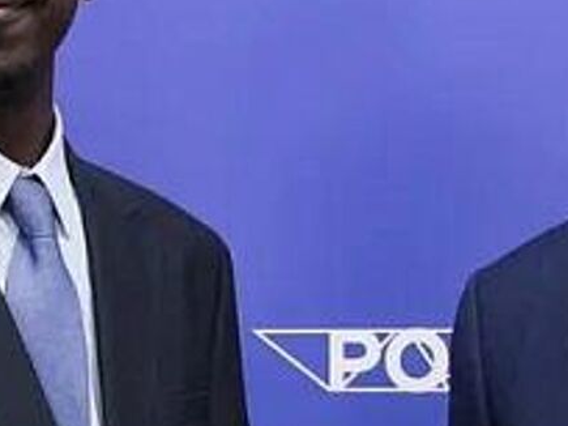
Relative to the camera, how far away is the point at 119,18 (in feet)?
7.04

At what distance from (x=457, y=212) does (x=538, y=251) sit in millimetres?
392

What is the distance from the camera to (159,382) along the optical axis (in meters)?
1.64

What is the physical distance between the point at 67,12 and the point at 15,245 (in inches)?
7.1

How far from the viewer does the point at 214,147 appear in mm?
2129

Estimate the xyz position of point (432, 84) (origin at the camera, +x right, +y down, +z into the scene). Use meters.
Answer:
(0.15, -0.13, 2.09)

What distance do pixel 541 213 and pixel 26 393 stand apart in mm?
721

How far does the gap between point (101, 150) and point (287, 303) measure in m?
0.24

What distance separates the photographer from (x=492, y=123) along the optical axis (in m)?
2.08

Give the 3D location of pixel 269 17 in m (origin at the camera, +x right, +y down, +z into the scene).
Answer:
(-0.01, -0.20, 2.12)

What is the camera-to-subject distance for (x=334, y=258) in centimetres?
212

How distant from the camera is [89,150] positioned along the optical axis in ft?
7.04

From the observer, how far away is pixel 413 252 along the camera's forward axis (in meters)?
2.12

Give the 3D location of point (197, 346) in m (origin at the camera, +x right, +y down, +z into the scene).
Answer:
(-0.07, 0.11, 1.70)

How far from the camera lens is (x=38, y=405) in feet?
5.02

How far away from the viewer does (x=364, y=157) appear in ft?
6.92

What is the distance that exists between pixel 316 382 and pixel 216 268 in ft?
1.31

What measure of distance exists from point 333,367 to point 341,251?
0.39ft
